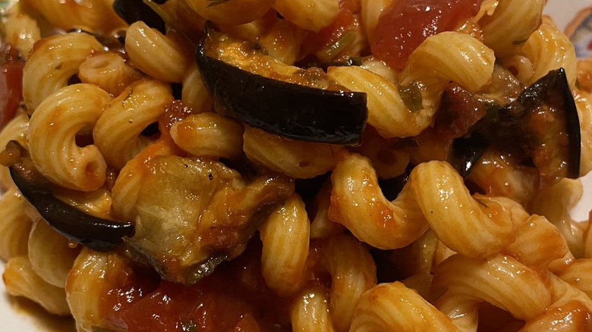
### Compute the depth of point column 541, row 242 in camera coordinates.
Estimated at 9.1 inches.

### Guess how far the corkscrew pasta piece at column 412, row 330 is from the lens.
I'd estimate 8.5 inches.

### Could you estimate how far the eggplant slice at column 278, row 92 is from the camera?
That's 8.4 inches.

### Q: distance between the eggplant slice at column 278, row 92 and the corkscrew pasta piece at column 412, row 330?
Roughly 2.1 inches.

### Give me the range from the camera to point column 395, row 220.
About 8.8 inches from the camera.

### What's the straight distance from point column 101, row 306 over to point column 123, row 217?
Best guess: 0.8 inches.

